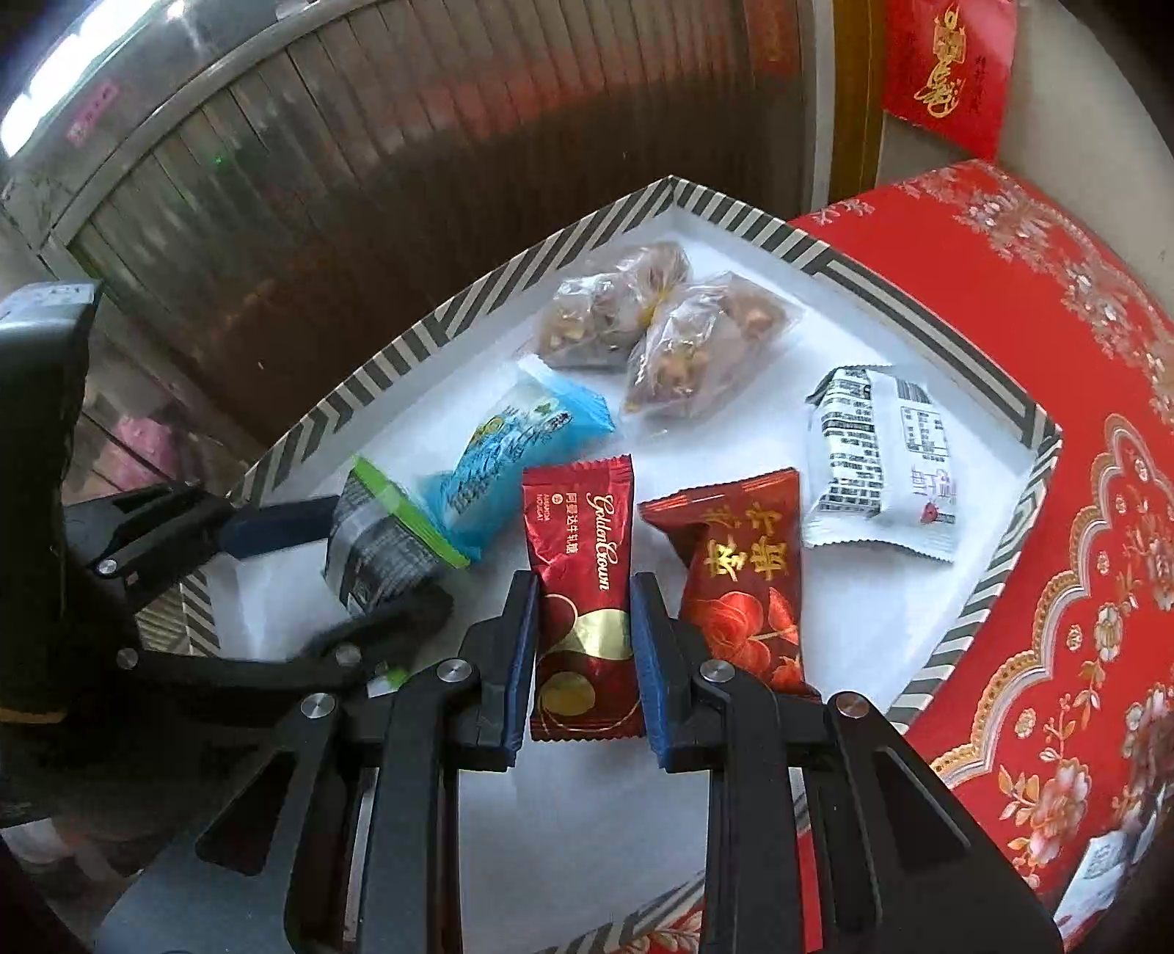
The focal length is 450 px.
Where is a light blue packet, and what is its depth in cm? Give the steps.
Position in the image: (548, 415)
Edge pixels: (433, 521), (577, 384)
Apparent size = √((577 - 433)² + (521 - 384)²) = 199 px
Actual size ≈ 7.0 cm
Depth = focal length × actual size / apparent size = 450 × 7.0 / 199 = 15.8 cm
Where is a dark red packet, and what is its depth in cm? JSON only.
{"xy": [577, 505], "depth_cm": 12.8}
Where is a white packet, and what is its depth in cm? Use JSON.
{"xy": [882, 481], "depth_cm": 12.0}
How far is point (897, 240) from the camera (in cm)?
19.6
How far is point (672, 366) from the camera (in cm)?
15.0
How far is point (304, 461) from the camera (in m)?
0.182
